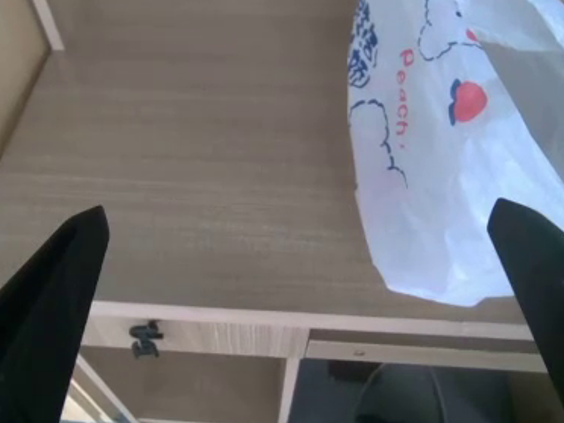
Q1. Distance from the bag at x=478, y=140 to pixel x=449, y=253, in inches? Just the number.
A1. 3.1

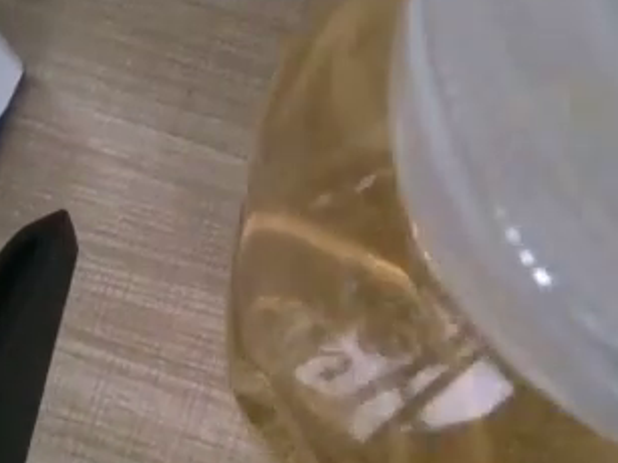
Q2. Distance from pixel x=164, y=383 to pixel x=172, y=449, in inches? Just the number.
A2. 0.7

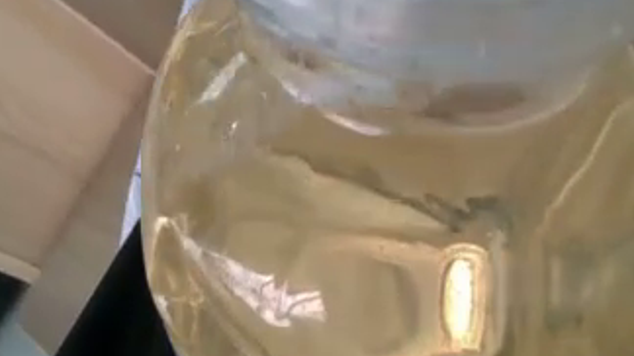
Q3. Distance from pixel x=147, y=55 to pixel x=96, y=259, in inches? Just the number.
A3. 9.5

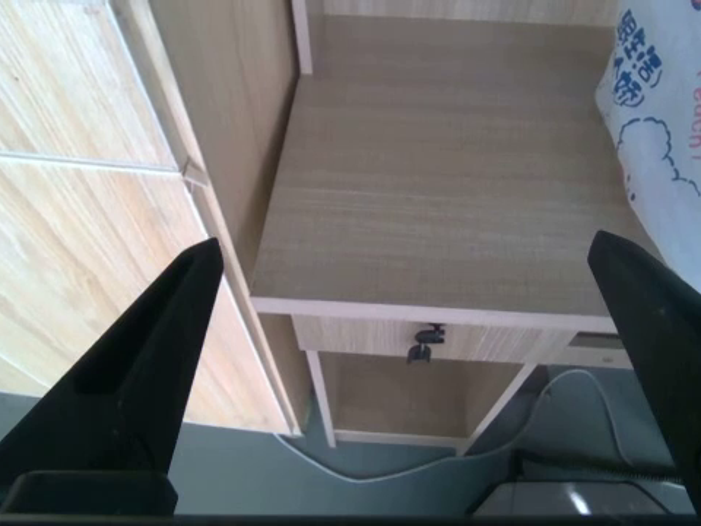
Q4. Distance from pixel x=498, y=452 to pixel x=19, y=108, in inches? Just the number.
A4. 40.3

